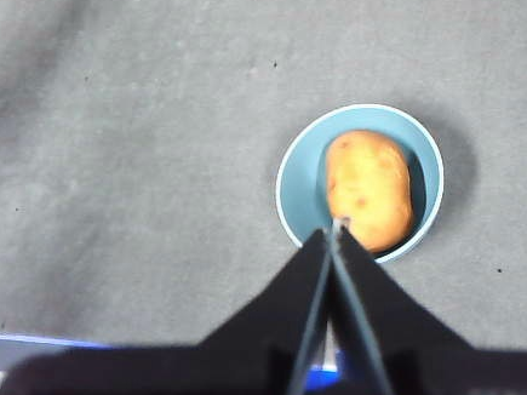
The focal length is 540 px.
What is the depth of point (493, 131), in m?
0.425
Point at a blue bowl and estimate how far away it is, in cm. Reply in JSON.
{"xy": [299, 192], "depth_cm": 41.5}
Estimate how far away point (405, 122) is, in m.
0.396
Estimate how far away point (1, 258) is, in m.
0.513
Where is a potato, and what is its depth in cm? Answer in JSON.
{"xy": [367, 172], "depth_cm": 37.5}
